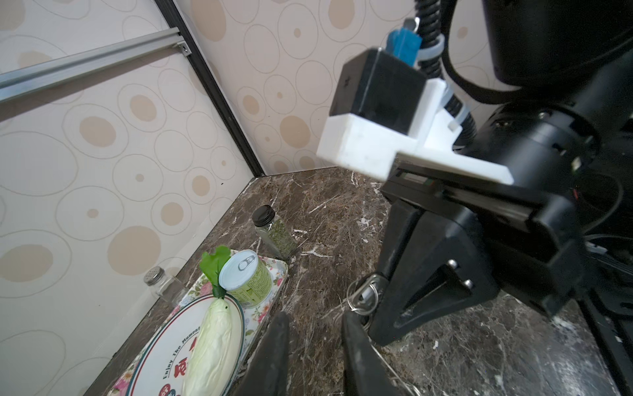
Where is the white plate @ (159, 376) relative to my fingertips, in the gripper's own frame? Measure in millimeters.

left 247; down 308; forward 132

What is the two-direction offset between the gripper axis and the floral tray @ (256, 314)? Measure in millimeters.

left 100; down 252

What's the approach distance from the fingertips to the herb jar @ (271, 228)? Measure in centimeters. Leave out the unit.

28

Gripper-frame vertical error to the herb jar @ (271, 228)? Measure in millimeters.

down 146

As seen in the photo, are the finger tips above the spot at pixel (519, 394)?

yes

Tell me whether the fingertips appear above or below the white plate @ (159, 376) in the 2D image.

above

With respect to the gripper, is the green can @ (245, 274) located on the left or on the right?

left

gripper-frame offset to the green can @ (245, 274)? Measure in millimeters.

left 116; down 189; forward 217

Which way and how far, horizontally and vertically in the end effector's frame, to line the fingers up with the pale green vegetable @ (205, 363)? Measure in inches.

left 6; down 9

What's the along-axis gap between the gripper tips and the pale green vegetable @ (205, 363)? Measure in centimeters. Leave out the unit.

11

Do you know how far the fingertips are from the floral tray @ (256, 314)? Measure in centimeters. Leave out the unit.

33

